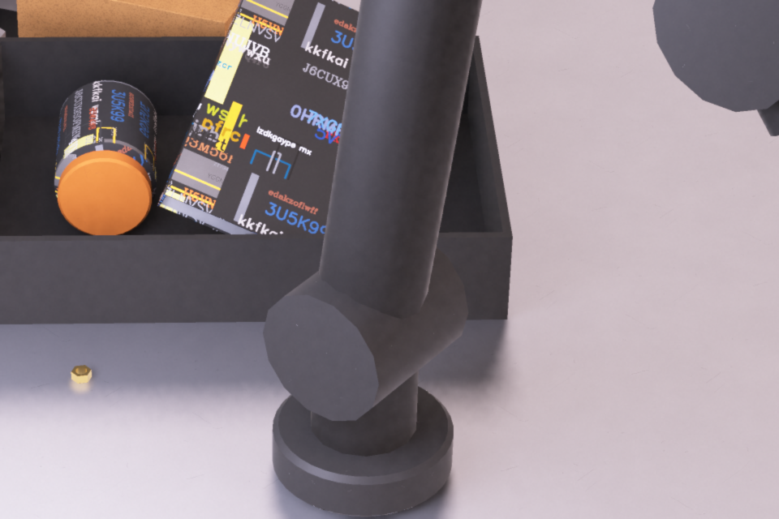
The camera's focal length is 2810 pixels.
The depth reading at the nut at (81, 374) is 2.04 m.
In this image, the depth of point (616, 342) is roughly 2.10 m.
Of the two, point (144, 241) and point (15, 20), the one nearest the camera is point (144, 241).
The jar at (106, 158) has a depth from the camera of 2.15 m.
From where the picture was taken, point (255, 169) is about 2.14 m away.
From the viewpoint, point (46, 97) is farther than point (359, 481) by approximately 0.42 m.
